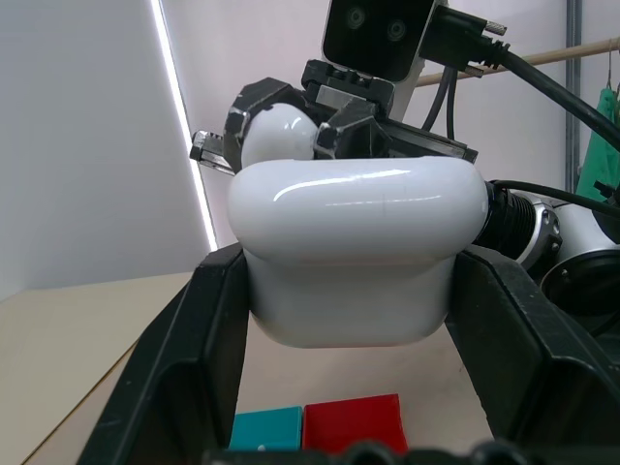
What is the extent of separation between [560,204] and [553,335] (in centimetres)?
25.9

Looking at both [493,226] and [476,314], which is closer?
[476,314]

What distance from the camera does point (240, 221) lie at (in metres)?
0.075

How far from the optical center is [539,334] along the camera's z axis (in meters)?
0.061

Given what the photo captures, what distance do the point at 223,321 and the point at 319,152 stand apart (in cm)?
6.4

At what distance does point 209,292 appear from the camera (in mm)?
73

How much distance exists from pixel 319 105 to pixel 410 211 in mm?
96

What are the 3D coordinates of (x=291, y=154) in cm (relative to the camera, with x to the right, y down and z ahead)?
(-0.5, -2.4, 11.2)

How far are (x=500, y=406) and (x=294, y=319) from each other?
0.046m

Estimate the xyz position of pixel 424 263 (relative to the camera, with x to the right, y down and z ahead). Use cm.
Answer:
(2.5, 0.6, 8.2)

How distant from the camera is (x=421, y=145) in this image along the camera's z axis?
16.1cm

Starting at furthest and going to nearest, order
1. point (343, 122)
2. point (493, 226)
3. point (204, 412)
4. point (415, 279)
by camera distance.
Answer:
1. point (493, 226)
2. point (343, 122)
3. point (415, 279)
4. point (204, 412)

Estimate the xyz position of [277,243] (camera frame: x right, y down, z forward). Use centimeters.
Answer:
(-0.6, 0.2, 7.6)

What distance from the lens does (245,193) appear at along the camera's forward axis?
7.3 centimetres

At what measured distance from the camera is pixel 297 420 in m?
0.275

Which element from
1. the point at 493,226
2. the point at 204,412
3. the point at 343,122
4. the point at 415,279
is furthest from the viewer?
the point at 493,226

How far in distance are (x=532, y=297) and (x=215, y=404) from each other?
0.193 feet

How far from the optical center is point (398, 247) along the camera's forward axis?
2.99 inches

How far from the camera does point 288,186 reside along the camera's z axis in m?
0.073

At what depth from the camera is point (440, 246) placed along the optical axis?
76 mm

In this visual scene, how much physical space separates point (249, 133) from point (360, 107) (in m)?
0.050

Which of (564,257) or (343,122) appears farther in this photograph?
(564,257)

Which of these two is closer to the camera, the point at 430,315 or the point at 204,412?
the point at 204,412
